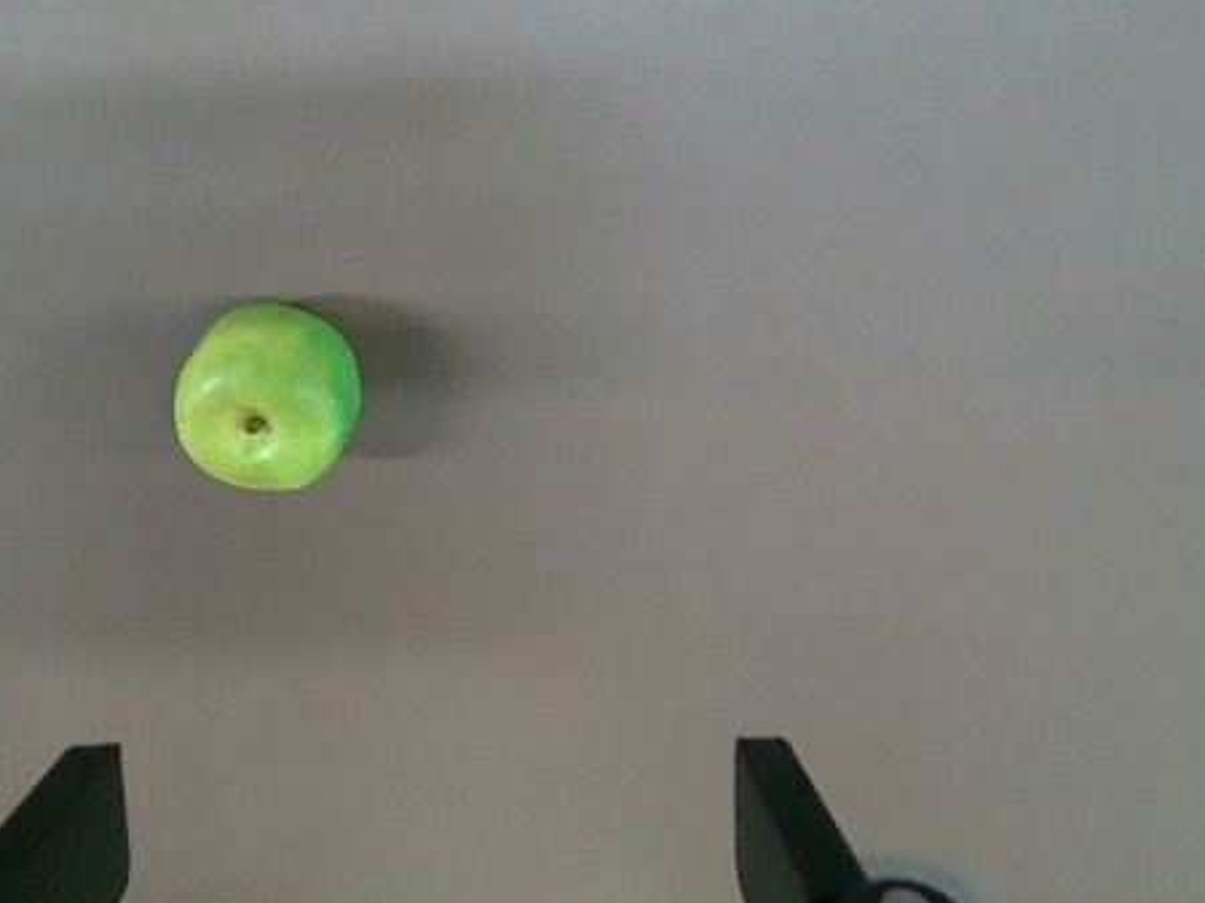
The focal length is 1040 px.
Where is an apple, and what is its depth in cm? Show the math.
Position in the image: (269, 384)
Edge pixels: (227, 479), (310, 314)
Span in the image = sqrt((310 - 227)^2 + (479 - 314)^2) = 185 px
Physical span ≈ 8.0 cm
Distance = focal length * physical span / span in the image = 1040 * 8.0 / 185 = 45.0 cm
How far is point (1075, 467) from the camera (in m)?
0.49
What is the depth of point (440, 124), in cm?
45.3
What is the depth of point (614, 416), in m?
0.50
